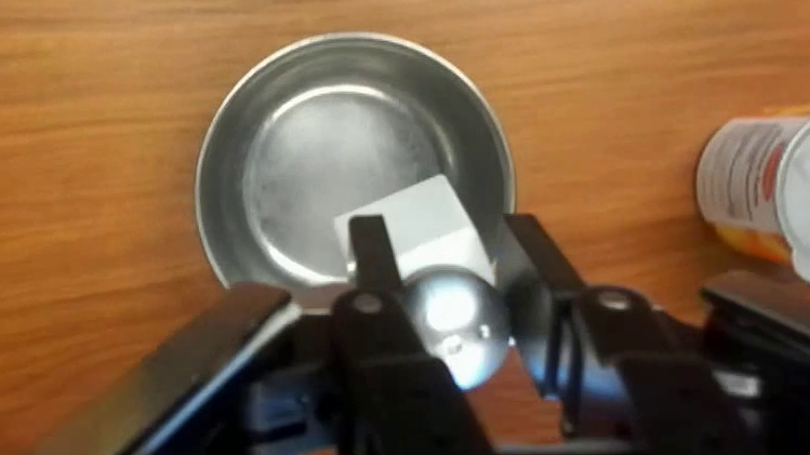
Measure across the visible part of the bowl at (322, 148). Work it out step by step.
Physical size ≈ 11.5 cm
Edge pixels: (195, 177), (502, 136)
Apparent size = √((502 - 195)² + (177 - 136)²) = 310 px
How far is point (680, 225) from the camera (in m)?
0.351
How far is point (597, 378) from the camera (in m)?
0.104
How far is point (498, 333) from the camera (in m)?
0.145
